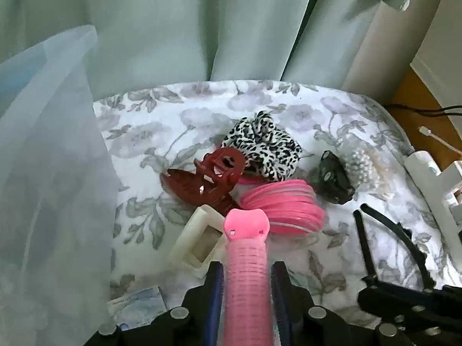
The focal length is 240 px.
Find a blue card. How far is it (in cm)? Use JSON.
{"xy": [137, 305], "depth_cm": 15.2}
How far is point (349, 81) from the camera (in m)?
0.362
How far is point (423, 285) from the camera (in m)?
0.201
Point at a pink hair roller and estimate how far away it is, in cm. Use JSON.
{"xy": [248, 301], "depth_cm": 10.6}
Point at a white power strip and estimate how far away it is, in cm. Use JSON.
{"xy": [438, 197], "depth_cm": 24.0}
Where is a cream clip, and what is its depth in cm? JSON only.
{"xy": [195, 239], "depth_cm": 18.9}
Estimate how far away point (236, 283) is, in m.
0.114
